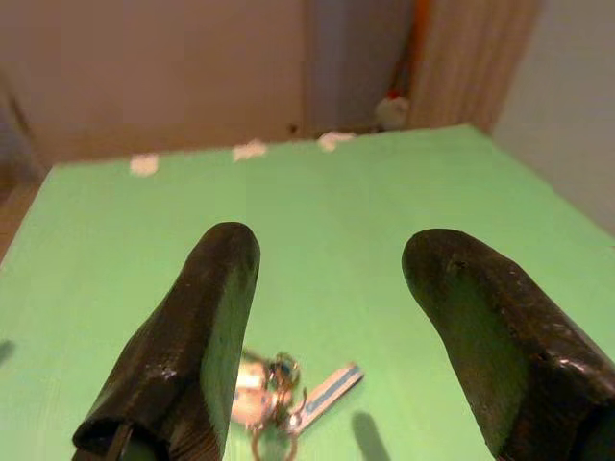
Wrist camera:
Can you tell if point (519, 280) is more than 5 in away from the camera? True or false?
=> false
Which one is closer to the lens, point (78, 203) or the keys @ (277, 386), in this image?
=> the keys @ (277, 386)
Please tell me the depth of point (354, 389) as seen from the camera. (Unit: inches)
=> around 10.2 in
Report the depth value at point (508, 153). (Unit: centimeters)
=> around 54.7 cm
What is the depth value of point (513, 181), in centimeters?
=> around 49.1 cm
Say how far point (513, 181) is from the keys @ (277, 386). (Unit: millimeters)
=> around 409 mm
